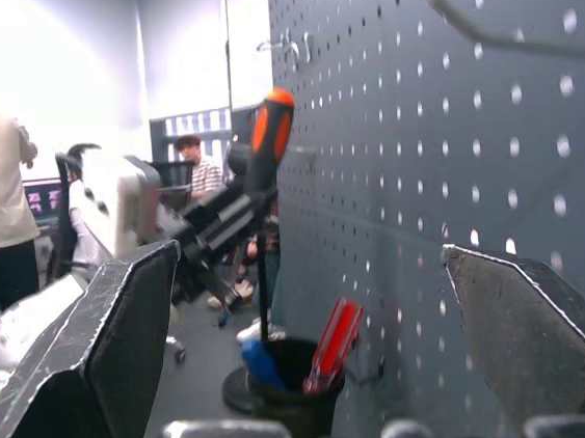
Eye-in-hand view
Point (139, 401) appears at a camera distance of 73 mm.
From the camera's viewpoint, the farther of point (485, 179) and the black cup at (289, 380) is the black cup at (289, 380).
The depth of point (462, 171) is 248 mm.
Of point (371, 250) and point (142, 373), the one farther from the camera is point (371, 250).
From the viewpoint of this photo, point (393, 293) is 339 mm away.
